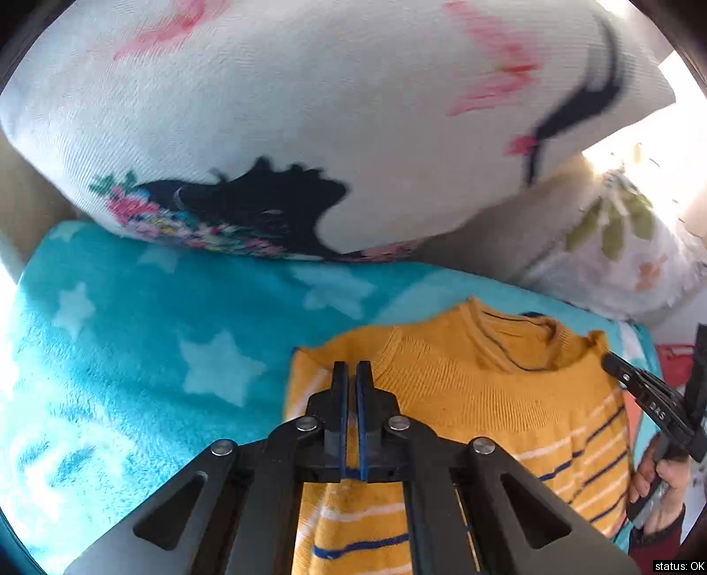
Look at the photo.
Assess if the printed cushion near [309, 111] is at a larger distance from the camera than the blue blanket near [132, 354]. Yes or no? no
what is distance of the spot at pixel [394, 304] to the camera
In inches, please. 8.8
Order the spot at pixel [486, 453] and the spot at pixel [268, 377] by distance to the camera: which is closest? spot at pixel [486, 453]
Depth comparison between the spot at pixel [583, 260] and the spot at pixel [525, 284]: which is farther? spot at pixel [525, 284]
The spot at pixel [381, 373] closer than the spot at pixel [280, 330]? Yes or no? yes
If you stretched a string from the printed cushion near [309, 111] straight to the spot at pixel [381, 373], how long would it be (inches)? 5.4
